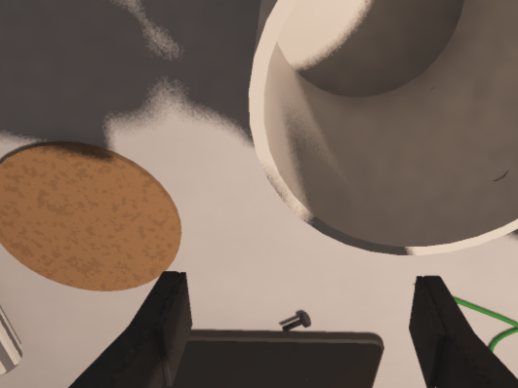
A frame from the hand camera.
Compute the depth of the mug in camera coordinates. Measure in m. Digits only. 0.173
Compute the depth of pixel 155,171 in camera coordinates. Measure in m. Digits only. 0.219
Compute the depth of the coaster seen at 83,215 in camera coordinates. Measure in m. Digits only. 0.229
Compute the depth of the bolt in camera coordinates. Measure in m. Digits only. 0.278
